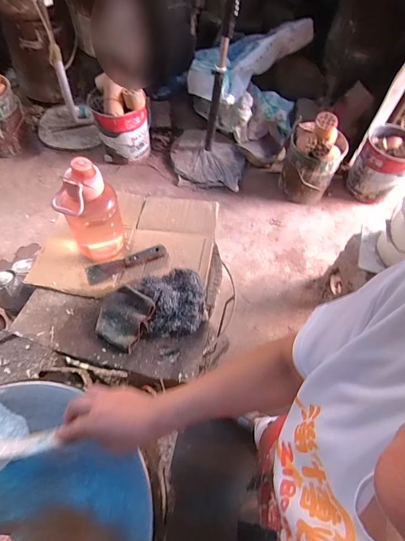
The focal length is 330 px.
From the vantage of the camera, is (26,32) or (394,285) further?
(26,32)

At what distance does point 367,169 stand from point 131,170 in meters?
1.34

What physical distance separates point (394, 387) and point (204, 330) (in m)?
0.46

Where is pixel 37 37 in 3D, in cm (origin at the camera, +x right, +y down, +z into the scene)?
(-94.9, -133.8, 193.7)

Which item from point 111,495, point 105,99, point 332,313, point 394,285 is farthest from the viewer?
point 105,99

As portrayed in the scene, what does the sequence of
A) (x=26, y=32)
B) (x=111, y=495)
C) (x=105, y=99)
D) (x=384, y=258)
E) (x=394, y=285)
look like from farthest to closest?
(x=26, y=32) > (x=105, y=99) > (x=384, y=258) > (x=111, y=495) > (x=394, y=285)

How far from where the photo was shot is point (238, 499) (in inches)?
48.17

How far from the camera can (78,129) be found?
213.1 centimetres

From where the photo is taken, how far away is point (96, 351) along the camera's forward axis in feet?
2.17

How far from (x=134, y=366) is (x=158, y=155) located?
5.520 ft

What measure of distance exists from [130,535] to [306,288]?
4.456 ft

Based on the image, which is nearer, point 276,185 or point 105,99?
point 105,99

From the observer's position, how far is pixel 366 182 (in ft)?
5.87

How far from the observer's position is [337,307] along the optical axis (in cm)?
33.1

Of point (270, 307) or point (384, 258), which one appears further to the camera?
point (270, 307)

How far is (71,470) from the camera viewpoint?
45.1cm

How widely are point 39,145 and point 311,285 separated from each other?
183.3 centimetres

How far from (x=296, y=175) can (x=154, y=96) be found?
1.25m

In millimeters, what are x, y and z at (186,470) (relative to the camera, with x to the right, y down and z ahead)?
(-60, 762, 1239)

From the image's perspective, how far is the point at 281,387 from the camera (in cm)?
40.4

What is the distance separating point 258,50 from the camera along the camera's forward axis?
179.6 centimetres

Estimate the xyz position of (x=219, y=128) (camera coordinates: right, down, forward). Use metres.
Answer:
(0.104, -0.849, 1.975)

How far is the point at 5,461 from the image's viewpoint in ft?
1.45
